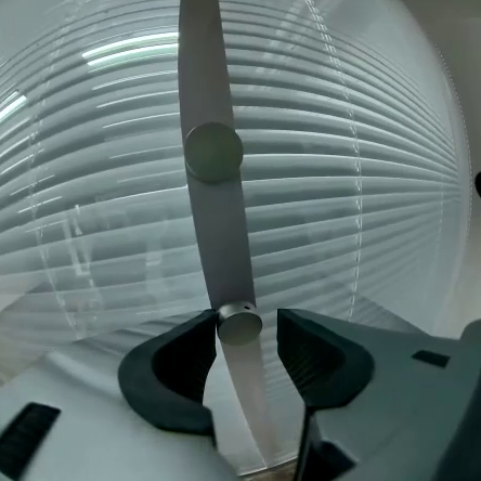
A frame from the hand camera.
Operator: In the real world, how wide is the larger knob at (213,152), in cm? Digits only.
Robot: 2.8
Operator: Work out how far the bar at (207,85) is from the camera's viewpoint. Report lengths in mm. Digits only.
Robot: 96
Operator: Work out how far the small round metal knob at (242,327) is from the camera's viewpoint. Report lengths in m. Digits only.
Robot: 0.096
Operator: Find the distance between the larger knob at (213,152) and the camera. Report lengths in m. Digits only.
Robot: 0.074
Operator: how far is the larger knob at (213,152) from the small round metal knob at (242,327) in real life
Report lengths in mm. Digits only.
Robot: 104
